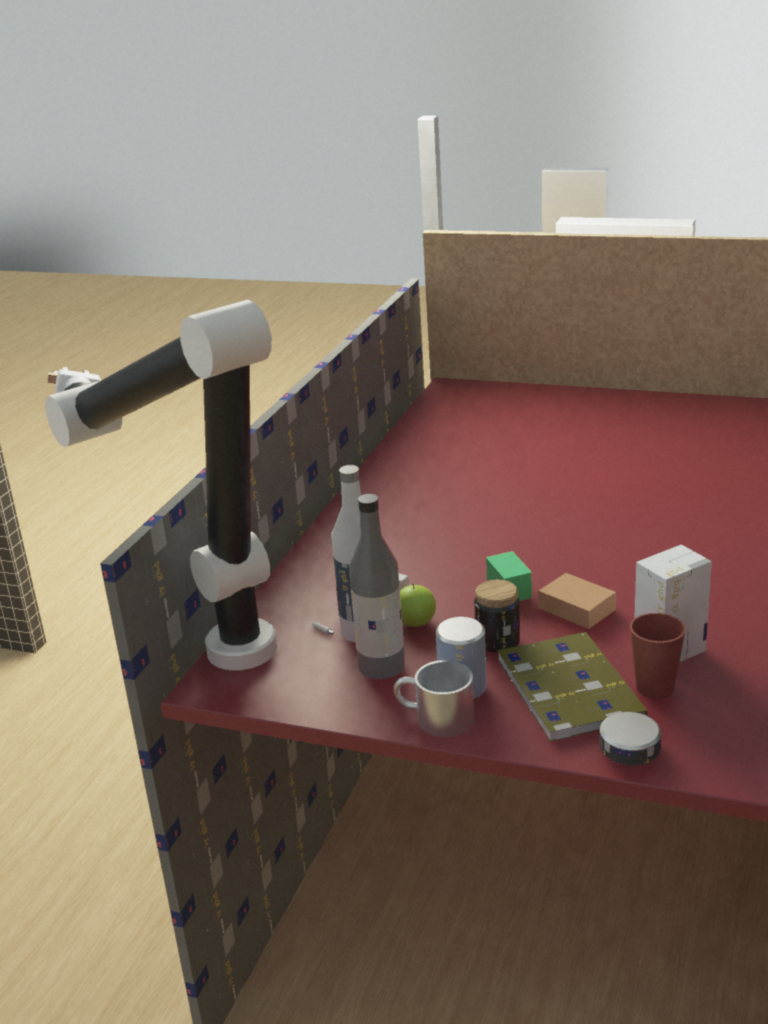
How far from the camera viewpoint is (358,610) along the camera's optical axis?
6.086 ft

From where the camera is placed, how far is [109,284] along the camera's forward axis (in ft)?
22.964

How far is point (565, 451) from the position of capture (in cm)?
261.3

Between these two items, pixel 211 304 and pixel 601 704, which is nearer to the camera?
pixel 601 704

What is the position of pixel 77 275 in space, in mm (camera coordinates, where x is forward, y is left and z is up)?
(7225, 1846, 1424)

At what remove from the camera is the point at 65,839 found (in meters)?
2.795

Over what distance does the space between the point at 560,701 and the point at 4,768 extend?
1796 millimetres

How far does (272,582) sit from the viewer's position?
219.3 centimetres

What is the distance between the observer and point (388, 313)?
279.6cm

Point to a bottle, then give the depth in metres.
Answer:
(376, 598), 1.831 metres

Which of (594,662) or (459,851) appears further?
(459,851)

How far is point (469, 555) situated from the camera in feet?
7.325

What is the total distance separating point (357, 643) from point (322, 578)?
0.319 metres

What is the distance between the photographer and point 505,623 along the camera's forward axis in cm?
191.2

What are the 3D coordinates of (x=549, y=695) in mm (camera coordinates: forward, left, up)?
(1802, -249, -276)

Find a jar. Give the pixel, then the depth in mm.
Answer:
(498, 614), 1902 mm

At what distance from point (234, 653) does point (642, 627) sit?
0.644m

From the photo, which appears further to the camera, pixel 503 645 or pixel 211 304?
pixel 211 304

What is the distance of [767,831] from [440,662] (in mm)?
1256
